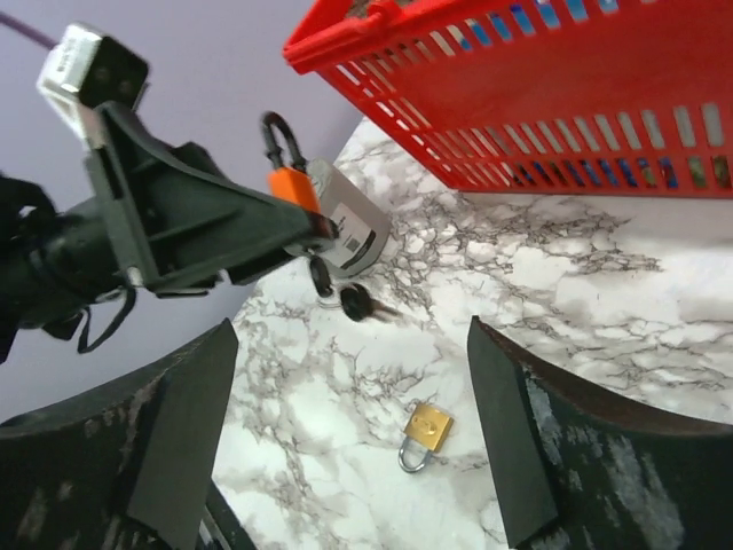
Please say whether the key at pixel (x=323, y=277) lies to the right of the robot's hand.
no
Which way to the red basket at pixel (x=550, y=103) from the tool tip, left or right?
right
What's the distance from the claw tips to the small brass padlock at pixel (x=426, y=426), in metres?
0.259 metres
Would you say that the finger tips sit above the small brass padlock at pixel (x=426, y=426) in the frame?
yes
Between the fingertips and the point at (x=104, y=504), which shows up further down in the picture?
the point at (x=104, y=504)
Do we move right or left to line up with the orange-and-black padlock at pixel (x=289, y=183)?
left
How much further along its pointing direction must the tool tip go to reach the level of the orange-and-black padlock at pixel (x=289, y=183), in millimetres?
106 millimetres
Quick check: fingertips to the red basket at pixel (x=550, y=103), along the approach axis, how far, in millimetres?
215 millimetres
